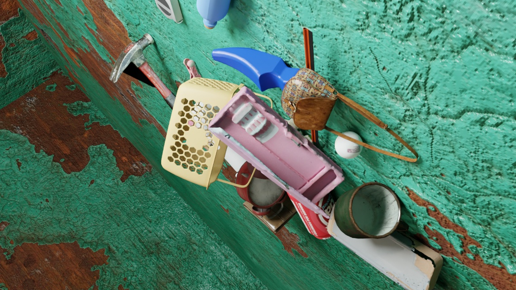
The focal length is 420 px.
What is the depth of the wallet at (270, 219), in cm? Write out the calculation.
Opposite edges: (245, 201), (276, 232)
Real size ≈ 10.8 cm
Size in the image = √((276 − 245)² + (232 − 201)²) = 44 px
Depth = focal length × real size ÷ size in the image = 420 × 10.8 ÷ 44 = 103.1 cm
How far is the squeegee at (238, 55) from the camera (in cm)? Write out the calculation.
Opposite edges: (212, 51), (318, 139)
Real size ≈ 20.7 cm
Size in the image = √((318 − 212)² + (139 − 51)²) = 138 px
Depth = focal length × real size ÷ size in the image = 420 × 20.7 ÷ 138 = 63.0 cm
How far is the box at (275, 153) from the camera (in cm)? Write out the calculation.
Opposite edges: (211, 121), (329, 218)
Real size ≈ 24.2 cm
Size in the image = √((329 − 211)² + (218 − 121)²) = 153 px
Depth = focal length × real size ÷ size in the image = 420 × 24.2 ÷ 153 = 66.4 cm
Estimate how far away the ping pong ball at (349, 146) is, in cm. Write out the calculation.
Opposite edges: (348, 131), (348, 159)
Real size ≈ 4.0 cm
Size in the image = 159 − 131 = 28 px
Depth = focal length × real size ÷ size in the image = 420 × 4.0 ÷ 28 = 60.0 cm
